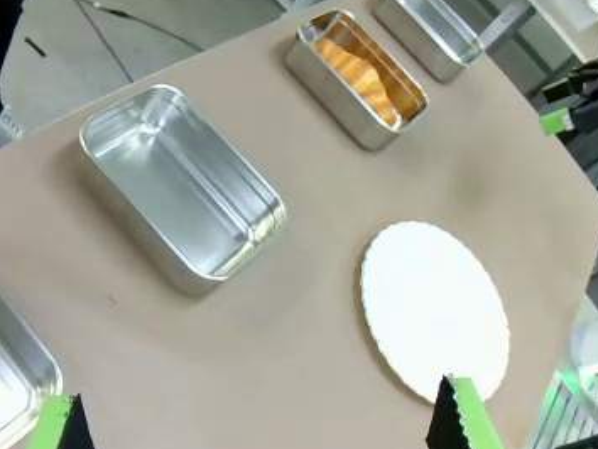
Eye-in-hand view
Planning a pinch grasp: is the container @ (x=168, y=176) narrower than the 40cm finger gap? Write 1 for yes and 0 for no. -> 1
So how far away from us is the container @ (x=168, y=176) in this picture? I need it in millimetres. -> About 600mm.
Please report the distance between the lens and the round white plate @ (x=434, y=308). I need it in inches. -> About 27.0in.
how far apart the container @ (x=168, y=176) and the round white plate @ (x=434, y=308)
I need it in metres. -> About 0.348m.
